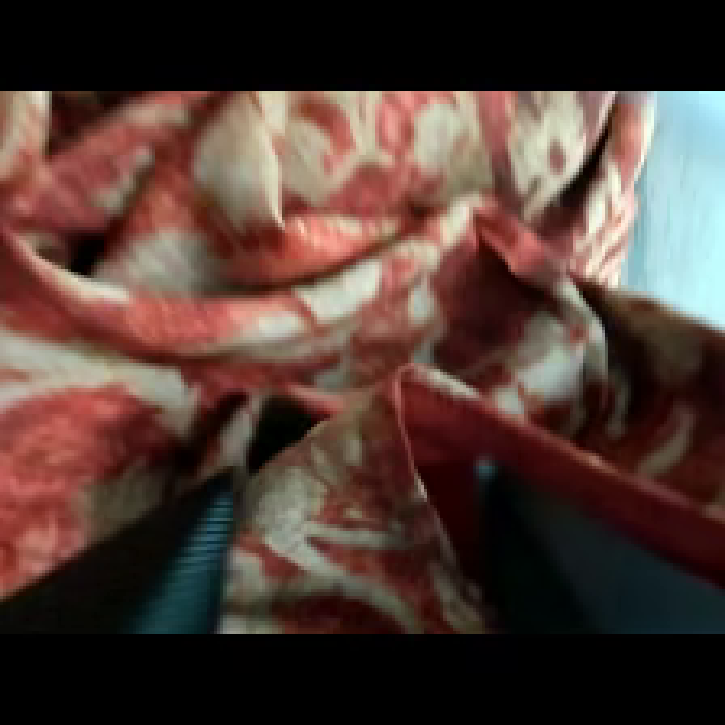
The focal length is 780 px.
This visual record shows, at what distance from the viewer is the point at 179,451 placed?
0.206 m

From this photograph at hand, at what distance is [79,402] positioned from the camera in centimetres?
17.6

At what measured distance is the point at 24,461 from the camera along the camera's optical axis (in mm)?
173

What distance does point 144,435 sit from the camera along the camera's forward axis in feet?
0.642

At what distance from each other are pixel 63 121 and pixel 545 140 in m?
0.143

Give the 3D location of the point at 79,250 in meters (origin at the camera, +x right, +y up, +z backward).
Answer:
(-0.057, 0.027, -0.170)

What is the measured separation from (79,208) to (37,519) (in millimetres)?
72

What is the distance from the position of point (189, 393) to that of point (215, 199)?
5.4cm

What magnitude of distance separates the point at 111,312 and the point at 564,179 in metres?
0.156

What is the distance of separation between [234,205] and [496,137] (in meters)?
0.097

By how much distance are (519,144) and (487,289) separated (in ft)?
0.146

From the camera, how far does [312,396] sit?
8.26 inches

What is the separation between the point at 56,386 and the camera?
170 millimetres

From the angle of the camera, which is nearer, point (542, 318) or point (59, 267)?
point (59, 267)

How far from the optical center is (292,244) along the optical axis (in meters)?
0.175

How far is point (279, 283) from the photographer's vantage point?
7.34 inches

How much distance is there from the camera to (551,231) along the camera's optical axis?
0.250m

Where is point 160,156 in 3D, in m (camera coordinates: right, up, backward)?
(-0.039, 0.047, -0.169)

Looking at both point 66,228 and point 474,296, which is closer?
point 66,228

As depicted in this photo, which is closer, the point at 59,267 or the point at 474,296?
the point at 59,267

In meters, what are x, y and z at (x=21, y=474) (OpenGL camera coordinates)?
(-0.071, -0.022, -0.173)
